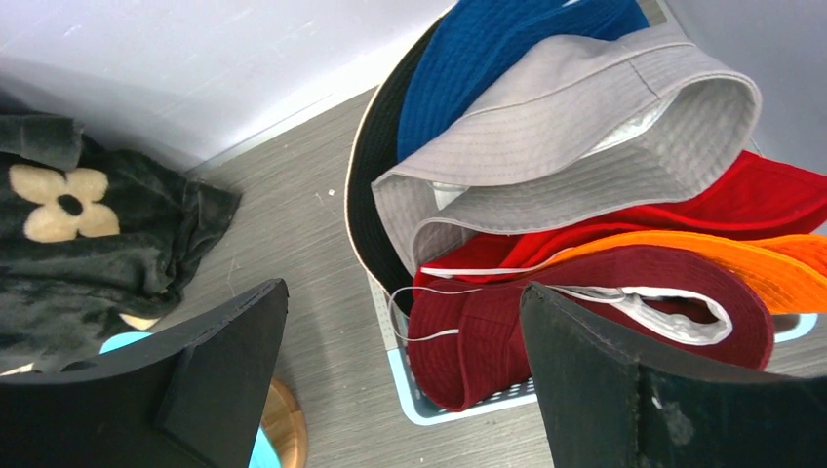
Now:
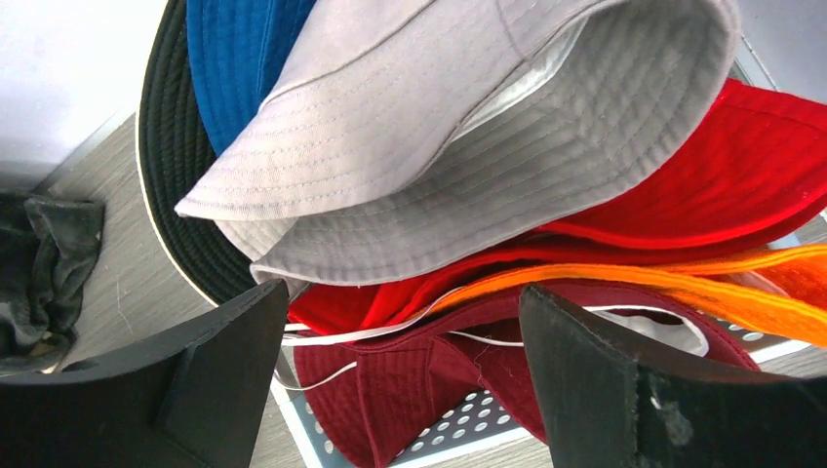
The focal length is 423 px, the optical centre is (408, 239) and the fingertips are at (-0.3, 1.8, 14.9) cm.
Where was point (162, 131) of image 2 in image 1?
[373, 128]
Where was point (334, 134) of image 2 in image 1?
[513, 139]
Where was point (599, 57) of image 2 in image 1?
[678, 120]
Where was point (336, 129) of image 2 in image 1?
[515, 136]
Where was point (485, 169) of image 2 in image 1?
[599, 175]
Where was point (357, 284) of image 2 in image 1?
[508, 233]
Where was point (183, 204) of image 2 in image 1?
[399, 168]
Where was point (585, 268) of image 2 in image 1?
[661, 236]
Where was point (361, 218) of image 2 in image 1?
[509, 198]
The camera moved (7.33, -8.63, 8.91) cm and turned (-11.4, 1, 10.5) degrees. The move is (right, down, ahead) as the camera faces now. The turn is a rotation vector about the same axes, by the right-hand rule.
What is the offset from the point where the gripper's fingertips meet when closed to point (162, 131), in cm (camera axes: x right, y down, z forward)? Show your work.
Same point in image 1: (373, 128)
Lens distortion: small
Corrected for the turn = (373, 128) rotated by (11.4, -1, -10.5) degrees = (333, 42)
Shift in x = 333 − 162 = 171 px
Pixels from centre = 333 − 408 = -75 px
Depth = (focal length × move right − pixels from centre × move ahead) / shift = (423 × 7.33 − (-75) × 8.91) / 171 = (3100.59 − (-668.25)) / 171 = 3768.84 / 171 = 22.0 cm
Right of the camera = (x − centre x) × depth / focal length = (162 − 408) × 22.0 / 423 = -12.8 cm
Down from the camera = (y − centre y) × depth / focal length = (131 − 239) × 22.0 / 423 = -5.6 cm
Offset = (right, down, depth) − fingertips = (-12.8, -5.6, 22.0) − (-0.3, 1.8, 14.9) = (-12.5, -7.4, 7.1) cm
Between the fingers? no
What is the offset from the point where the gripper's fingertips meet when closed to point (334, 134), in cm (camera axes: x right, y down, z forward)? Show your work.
Same point in image 1: (513, 139)
Lens distortion: small
Corrected for the turn = (513, 139) rotated by (11.4, -1, -10.5) degrees = (483, 27)
Shift in x = 483 − 334 = 149 px
Pixels from centre = 483 − 408 = 75 px
Depth = (focal length × move right − pixels from centre × move ahead) / shift = (423 × 7.33 − 75 × 8.91) / 149 = (3100.59 − 668.25) / 149 = 2432.34 / 149 = 16.3 cm
Right of the camera = (x − centre x) × depth / focal length = (334 − 408) × 16.3 / 423 = -2.9 cm
Down from the camera = (y − centre y) × depth / focal length = (134 − 239) × 16.3 / 423 = -4.0 cm
Offset = (right, down, depth) − fingertips = (-2.9, -4.0, 16.3) − (-0.3, 1.8, 14.9) = (-2.6, -5.8, 1.4) cm
Between the fingers? no
